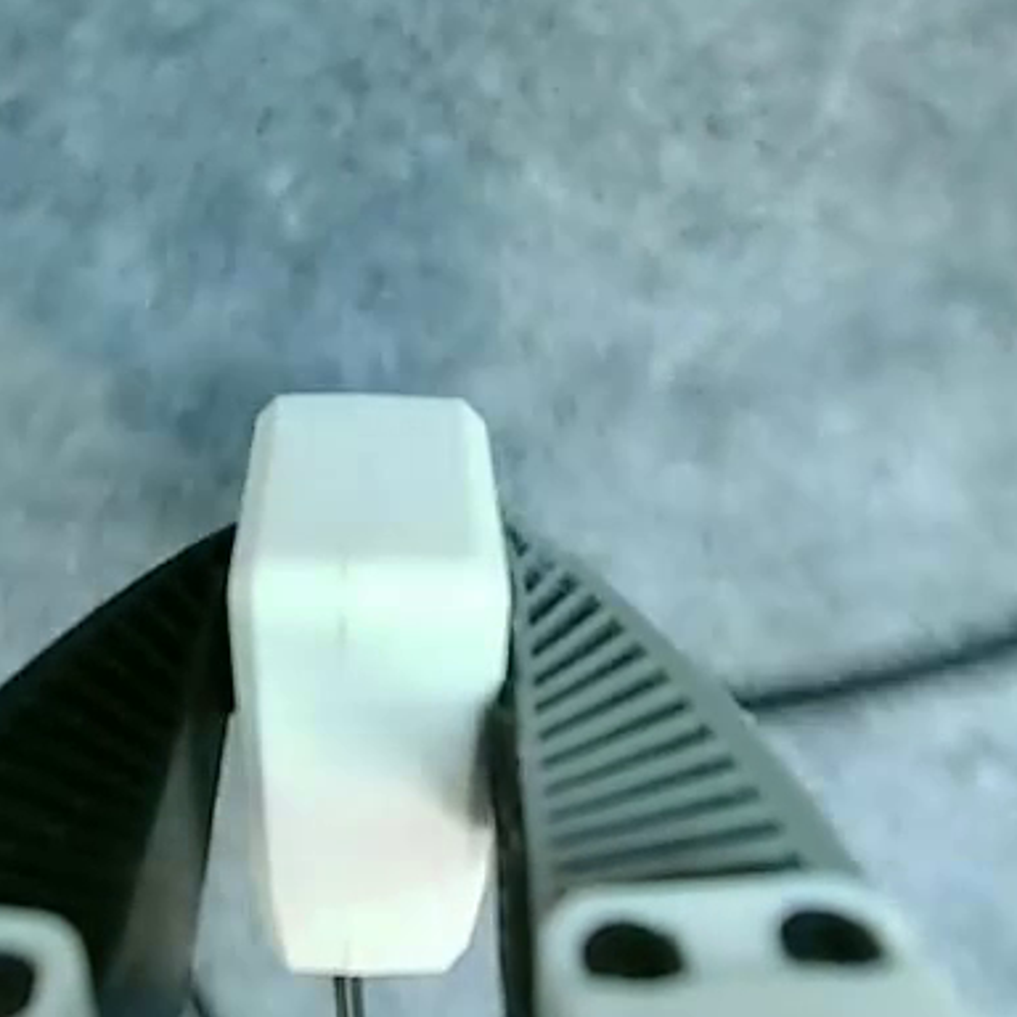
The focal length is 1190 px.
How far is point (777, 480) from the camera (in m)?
0.138
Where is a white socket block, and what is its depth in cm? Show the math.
Pixel: (366, 737)
Edges: (234, 685), (496, 685)
Apparent size = 496 - 234 = 262 px
Actual size: about 2.4 cm
Distance from the camera = focal length * actual size / apparent size = 1190 * 2.4 / 262 = 10.9 cm
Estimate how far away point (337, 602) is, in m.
0.103
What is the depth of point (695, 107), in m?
0.116
